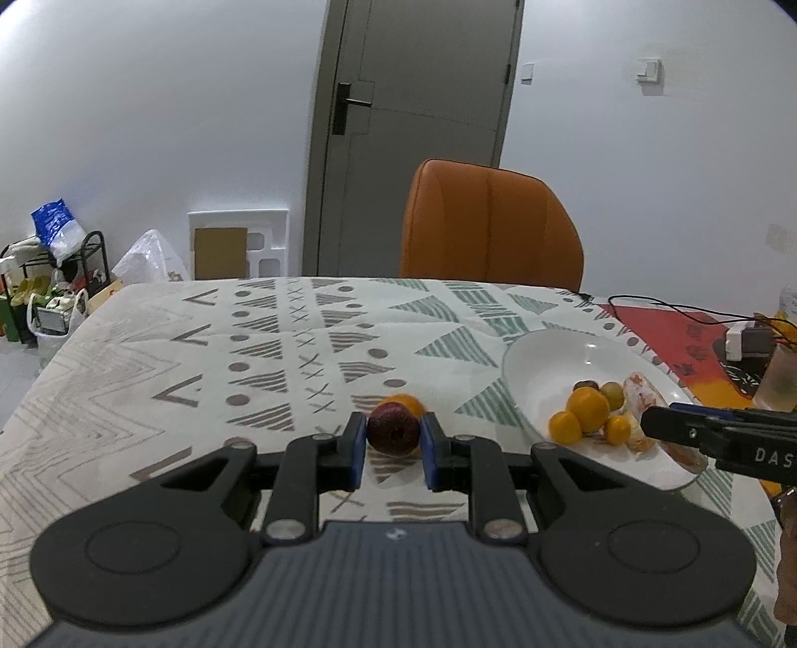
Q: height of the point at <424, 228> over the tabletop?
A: 0.028 meters.
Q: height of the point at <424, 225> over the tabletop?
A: 0.034 meters.
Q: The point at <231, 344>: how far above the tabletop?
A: 0.000 meters.
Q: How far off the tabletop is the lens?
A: 0.183 meters.
